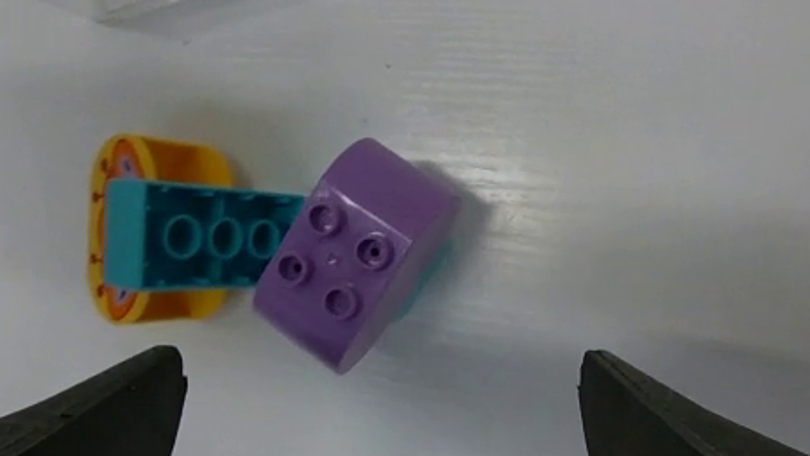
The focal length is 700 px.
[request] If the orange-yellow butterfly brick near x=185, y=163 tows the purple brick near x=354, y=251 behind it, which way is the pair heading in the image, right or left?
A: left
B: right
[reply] A
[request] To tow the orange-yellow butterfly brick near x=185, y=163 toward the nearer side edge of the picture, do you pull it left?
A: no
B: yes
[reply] B
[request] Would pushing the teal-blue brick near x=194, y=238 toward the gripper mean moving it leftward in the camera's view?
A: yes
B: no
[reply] B
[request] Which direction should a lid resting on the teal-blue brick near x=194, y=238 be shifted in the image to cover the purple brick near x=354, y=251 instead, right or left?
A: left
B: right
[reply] B
